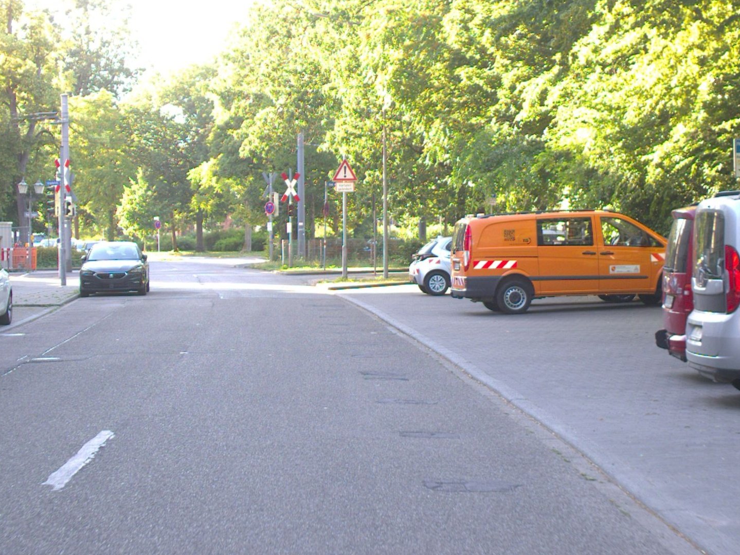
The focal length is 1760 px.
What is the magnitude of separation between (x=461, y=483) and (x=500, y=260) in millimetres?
23166

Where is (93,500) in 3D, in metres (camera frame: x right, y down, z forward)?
(-1.61, 1.29, 10.22)

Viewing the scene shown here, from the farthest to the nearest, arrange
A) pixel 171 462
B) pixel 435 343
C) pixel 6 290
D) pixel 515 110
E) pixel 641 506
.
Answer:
pixel 515 110
pixel 6 290
pixel 435 343
pixel 171 462
pixel 641 506

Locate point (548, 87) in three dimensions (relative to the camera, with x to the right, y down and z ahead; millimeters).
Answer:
(3952, -4178, 39045)

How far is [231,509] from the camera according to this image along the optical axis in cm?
984

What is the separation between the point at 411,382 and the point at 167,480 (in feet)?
26.5

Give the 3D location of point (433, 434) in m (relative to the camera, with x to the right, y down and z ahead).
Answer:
(0.50, 1.23, 13.89)

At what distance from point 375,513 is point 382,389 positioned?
8.08m

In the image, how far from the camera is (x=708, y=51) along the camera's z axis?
29707 mm

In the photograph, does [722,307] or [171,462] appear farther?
[722,307]

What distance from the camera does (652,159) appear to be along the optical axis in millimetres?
38132

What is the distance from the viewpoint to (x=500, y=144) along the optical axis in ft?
139

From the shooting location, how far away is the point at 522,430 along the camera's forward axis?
14247 millimetres

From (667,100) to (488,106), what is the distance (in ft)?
47.2

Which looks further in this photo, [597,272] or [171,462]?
[597,272]

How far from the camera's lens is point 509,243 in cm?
3410

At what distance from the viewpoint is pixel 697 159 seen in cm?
3624

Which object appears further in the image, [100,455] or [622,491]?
[100,455]

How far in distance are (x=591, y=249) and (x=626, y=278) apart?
0.91 meters

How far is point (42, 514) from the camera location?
9.75m

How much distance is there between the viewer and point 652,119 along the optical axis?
119ft

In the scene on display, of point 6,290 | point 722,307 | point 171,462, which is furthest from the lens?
point 6,290

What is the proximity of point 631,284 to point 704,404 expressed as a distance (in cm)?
1876
